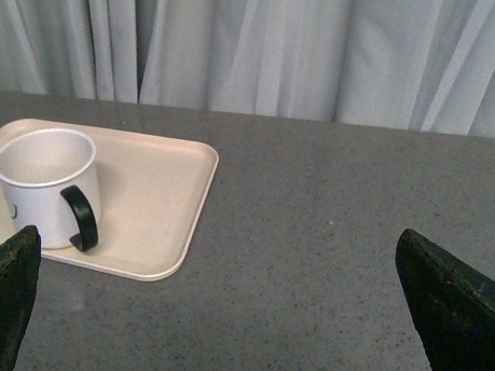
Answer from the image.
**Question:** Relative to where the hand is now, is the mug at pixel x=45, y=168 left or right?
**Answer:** left

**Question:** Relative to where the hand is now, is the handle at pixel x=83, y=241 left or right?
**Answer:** left

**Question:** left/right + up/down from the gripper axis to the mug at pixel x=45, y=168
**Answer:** 15.6 centimeters to the left, then 18.3 centimeters down

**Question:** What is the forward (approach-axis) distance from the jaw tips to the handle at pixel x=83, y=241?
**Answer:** 20.9 centimeters

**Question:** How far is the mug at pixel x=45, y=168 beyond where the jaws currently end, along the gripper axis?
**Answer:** 30.7 centimeters

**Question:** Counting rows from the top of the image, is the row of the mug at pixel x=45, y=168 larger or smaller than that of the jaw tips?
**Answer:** smaller

